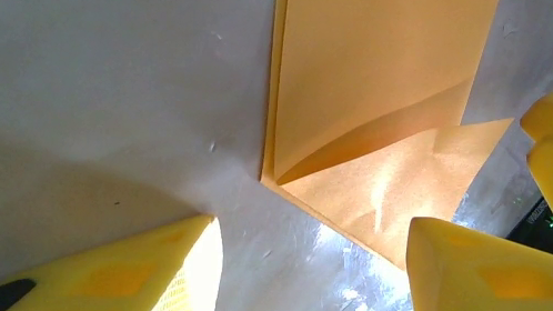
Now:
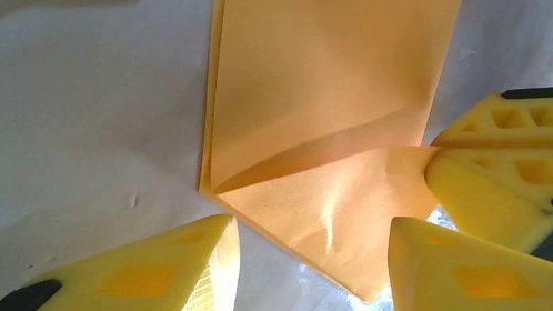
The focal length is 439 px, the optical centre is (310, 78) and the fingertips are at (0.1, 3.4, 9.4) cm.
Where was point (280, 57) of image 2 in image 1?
[346, 20]
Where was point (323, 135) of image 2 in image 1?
[377, 117]
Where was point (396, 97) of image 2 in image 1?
[444, 74]
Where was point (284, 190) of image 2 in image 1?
[340, 176]
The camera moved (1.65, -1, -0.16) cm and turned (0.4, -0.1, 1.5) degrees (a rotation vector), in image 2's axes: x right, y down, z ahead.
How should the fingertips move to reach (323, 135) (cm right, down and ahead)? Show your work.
Same point in image 1: (377, 117)
Lens distortion: small
Without the rotation = (377, 117) rotated by (-0.4, 0.1, -1.5) degrees = (379, 118)
Parallax in x = 379 - 323 = 56 px
Pixels from centre = 379 - 310 = 69 px
Depth = (focal length * move right - pixels from centre * move ahead) / parallax = (439 * 1.65 - 69 * (-0.16)) / 56 = (724.35 - (-11.04)) / 56 = 735.39 / 56 = 13.1 cm
Right of the camera = (x - centre x) * depth / focal length = (323 - 310) * 13.1 / 439 = 0.4 cm
Down from the camera = (y - centre y) * depth / focal length = (135 - 78) * 13.1 / 439 = 1.7 cm
From the fingertips = (right, down, depth) - fingertips = (0.4, 1.7, 13.1) - (0.1, 3.4, 9.4) = (0.3, -1.7, 3.7) cm
Would closing now pinch that exact spot? no
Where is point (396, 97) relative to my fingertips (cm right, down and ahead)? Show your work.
Same point in image 1: (444, 74)
Lens distortion: small
Without the rotation = (444, 74) rotated by (-0.4, 0.1, -1.5) degrees = (445, 74)
Parallax in x = 445 - 396 = 49 px
Pixels from centre = 445 - 310 = 135 px
Depth = (focal length * move right - pixels from centre * move ahead) / parallax = (439 * 1.65 - 135 * (-0.16)) / 49 = (724.35 - (-21.6)) / 49 = 745.95 / 49 = 15.2 cm
Right of the camera = (x - centre x) * depth / focal length = (396 - 310) * 15.2 / 439 = 3.0 cm
Down from the camera = (y - centre y) * depth / focal length = (97 - 78) * 15.2 / 439 = 0.7 cm
From the fingertips = (right, down, depth) - fingertips = (3.0, 0.7, 15.2) - (0.1, 3.4, 9.4) = (2.9, -2.7, 5.8) cm
Would closing now pinch that exact spot? no
